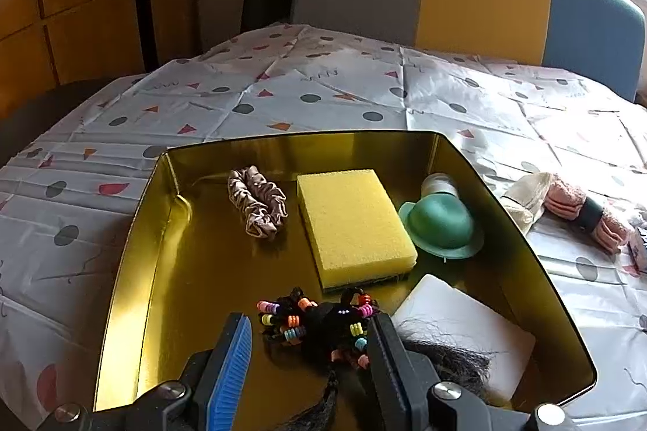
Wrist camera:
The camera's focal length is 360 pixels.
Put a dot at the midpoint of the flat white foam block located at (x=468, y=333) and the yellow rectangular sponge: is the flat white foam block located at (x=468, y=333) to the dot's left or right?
Right.
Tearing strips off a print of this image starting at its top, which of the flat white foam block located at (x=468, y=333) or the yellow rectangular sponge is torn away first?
The yellow rectangular sponge.
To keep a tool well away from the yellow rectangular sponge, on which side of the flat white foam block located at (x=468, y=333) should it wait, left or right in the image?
Right.
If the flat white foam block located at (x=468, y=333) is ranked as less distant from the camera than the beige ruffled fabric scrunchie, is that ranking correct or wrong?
Correct.
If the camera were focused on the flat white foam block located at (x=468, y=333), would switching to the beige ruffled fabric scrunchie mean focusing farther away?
Yes.
